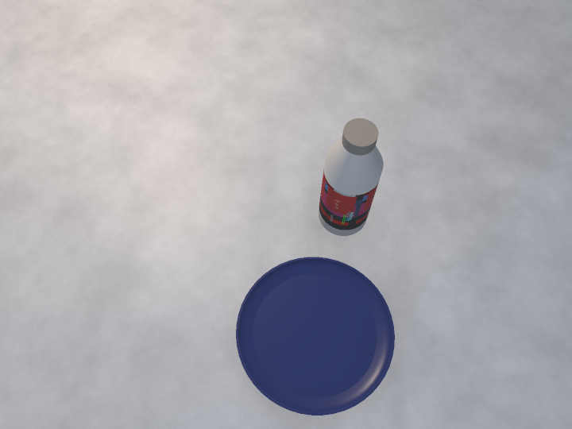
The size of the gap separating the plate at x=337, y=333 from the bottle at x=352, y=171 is 3.5 centimeters.
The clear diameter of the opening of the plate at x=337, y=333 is 15.1 centimeters.
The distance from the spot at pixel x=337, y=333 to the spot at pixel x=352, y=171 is 16.5 centimeters.
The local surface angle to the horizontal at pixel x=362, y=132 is 0 deg.
